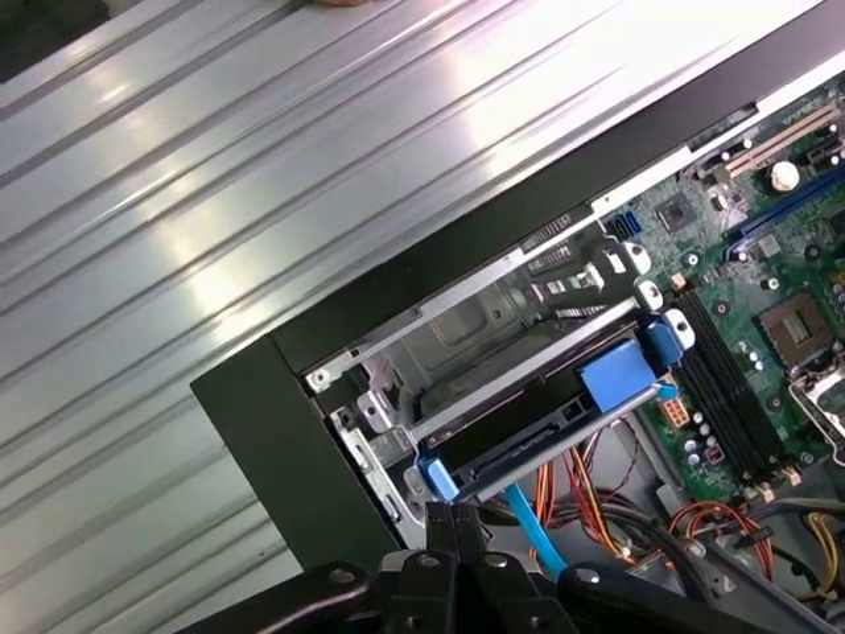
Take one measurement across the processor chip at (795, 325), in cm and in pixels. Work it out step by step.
True span ≈ 4.3 cm
Edges: (782, 302), (812, 356)
Span in pixels = √((812 - 782)² + (356 - 302)²) = 62 px
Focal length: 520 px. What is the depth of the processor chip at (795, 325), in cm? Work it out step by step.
Distance from the camera = focal length · true span / span in pixels = 520 · 4.3 / 62 = 36.1 cm
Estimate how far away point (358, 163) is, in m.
0.368
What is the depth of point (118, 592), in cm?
36.0
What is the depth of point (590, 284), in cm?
25.9
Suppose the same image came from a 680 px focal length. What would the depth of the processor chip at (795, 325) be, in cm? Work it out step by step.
Distance from the camera = focal length · true span / span in pixels = 680 · 4.3 / 62 = 47.2 cm
